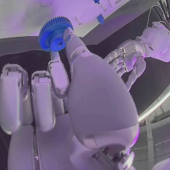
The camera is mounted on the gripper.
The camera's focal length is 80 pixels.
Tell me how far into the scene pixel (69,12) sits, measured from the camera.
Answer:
156 mm.
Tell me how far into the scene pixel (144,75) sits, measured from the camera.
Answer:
994 mm.
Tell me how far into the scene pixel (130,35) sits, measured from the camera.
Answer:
600 mm.
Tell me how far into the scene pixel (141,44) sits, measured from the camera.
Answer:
237 mm.
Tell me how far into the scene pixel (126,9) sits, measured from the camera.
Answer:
279 mm.
